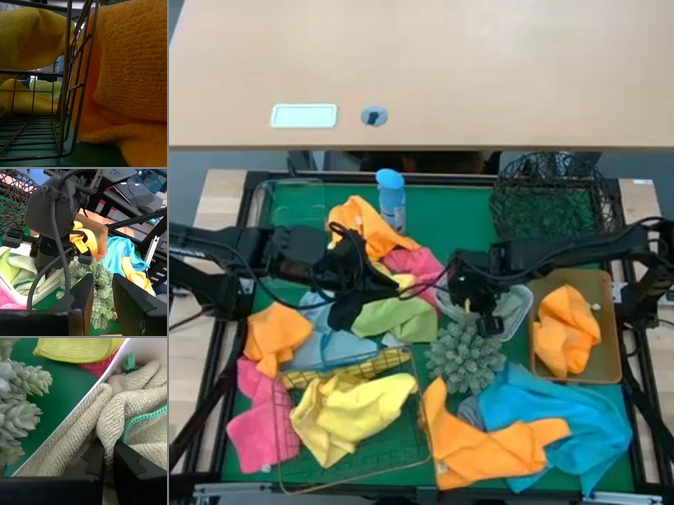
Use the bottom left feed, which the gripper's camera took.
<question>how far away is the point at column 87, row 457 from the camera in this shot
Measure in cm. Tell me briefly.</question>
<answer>Its depth is about 7.4cm.</answer>
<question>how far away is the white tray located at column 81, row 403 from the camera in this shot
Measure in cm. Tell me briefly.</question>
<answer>Its depth is about 10.2cm.</answer>
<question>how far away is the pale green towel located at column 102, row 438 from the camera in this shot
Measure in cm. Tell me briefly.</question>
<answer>Its depth is about 9.0cm.</answer>
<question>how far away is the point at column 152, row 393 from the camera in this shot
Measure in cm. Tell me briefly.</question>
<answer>Its depth is about 10.0cm.</answer>
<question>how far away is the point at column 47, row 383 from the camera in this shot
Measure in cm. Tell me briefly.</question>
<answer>Its depth is about 9.8cm.</answer>
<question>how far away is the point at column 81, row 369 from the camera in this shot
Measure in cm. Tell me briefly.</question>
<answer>Its depth is about 15.9cm.</answer>
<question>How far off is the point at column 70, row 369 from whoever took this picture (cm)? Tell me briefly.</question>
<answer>The depth is 16.2cm.</answer>
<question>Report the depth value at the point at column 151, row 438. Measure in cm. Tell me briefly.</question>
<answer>Approximately 10.4cm.</answer>
